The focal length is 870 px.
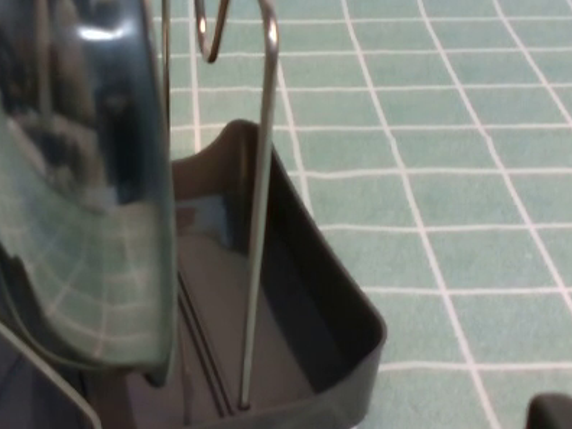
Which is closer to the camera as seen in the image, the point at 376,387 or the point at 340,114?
the point at 376,387

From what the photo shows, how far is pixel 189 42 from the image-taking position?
529mm

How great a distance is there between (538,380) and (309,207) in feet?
0.428

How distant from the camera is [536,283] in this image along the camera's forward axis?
1.295 feet

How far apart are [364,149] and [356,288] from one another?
13.9cm

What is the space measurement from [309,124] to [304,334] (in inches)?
5.93

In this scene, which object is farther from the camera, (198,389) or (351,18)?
(351,18)

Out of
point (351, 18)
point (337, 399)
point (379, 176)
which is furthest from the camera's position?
point (351, 18)

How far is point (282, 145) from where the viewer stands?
0.457 metres

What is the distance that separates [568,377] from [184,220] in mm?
179

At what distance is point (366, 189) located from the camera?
435 mm

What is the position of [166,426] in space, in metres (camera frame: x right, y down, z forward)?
(-0.044, 0.078, 0.321)

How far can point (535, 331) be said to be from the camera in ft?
1.224

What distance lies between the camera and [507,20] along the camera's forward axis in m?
0.574

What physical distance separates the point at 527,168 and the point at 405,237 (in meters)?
0.091

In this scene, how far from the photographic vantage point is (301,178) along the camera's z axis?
43.8cm

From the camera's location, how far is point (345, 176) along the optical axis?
441mm

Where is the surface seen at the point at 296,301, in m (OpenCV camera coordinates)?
(0.005, 0.037, 0.371)

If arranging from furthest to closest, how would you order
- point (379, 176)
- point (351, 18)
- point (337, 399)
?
point (351, 18) → point (379, 176) → point (337, 399)

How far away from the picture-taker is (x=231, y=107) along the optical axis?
48.0cm

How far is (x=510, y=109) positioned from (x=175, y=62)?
0.631ft

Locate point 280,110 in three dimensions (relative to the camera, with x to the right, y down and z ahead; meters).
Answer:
(-0.003, -0.057, 0.481)
